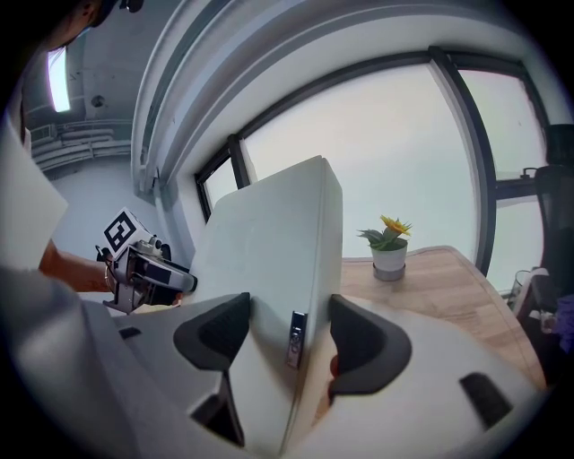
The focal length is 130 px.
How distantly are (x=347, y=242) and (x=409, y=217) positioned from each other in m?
0.428

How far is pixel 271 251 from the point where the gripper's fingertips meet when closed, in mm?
35

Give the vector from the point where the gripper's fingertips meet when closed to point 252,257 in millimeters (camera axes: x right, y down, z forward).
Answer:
(-25, -27, 8)

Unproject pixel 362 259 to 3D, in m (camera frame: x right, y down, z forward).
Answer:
(0.294, 0.124, 0.495)

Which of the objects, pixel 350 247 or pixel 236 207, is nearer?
pixel 236 207

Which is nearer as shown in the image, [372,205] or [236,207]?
[236,207]

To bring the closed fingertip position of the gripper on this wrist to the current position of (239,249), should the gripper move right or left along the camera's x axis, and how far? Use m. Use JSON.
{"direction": "left", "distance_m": 0.041}

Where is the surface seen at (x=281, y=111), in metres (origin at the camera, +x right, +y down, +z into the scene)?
(-0.060, -0.898, 0.850)

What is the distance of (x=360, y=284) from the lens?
14.07 inches

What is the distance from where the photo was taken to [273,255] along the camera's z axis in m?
0.106

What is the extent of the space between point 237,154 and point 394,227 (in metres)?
1.275

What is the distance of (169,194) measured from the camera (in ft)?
5.670

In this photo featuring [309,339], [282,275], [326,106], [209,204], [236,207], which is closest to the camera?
[309,339]

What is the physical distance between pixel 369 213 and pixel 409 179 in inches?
12.47

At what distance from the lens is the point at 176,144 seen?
1.135 m

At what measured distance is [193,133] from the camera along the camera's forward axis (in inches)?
39.23

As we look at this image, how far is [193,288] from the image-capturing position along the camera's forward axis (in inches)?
6.38

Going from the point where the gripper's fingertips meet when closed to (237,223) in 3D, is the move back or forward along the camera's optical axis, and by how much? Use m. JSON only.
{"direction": "forward", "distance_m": 0.033}

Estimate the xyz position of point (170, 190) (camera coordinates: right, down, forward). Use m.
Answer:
(-1.820, -0.587, 1.660)

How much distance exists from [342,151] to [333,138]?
0.105m

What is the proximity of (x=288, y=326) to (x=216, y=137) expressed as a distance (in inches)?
57.06

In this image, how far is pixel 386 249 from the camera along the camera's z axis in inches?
12.10

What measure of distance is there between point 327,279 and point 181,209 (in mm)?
2022

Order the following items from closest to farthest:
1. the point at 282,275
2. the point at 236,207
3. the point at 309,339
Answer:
the point at 309,339 < the point at 282,275 < the point at 236,207

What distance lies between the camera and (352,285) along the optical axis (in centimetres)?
36.7

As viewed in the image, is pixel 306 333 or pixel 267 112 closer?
pixel 306 333

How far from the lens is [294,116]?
0.834 meters
